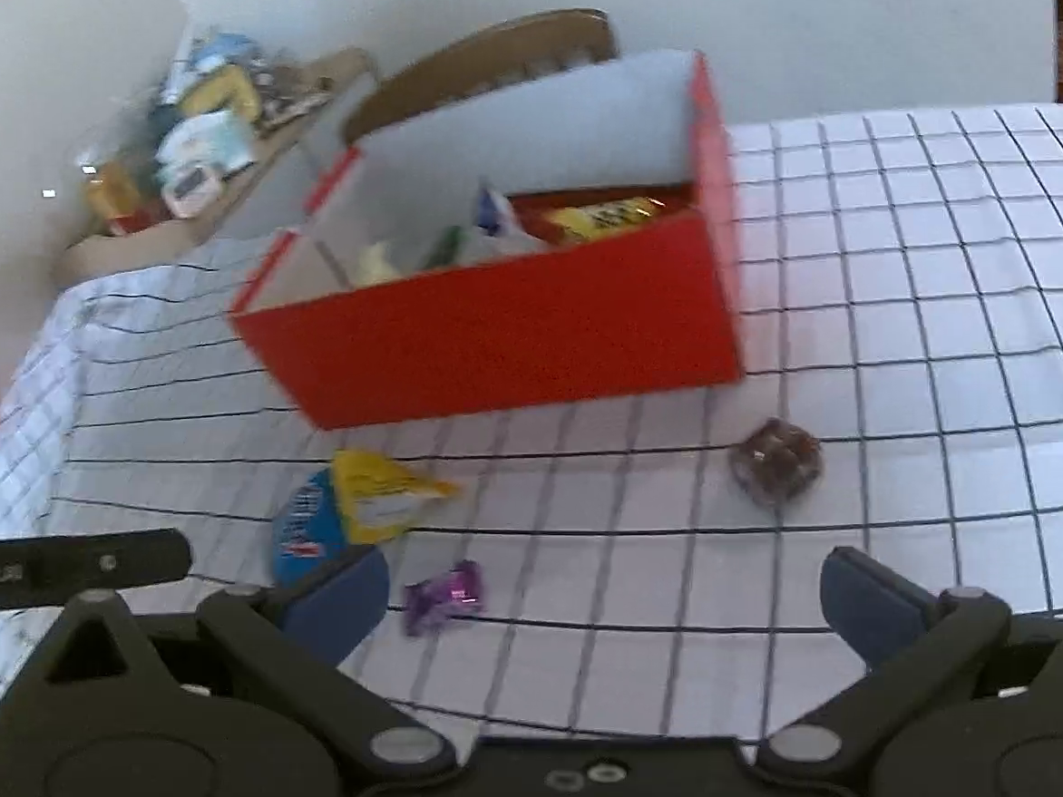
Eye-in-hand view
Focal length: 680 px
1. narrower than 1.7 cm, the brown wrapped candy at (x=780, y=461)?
No
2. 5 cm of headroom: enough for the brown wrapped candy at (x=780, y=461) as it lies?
Yes
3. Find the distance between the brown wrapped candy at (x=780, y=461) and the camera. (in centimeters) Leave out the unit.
27.6
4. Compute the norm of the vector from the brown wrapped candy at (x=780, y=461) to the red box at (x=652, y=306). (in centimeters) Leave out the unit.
9.1
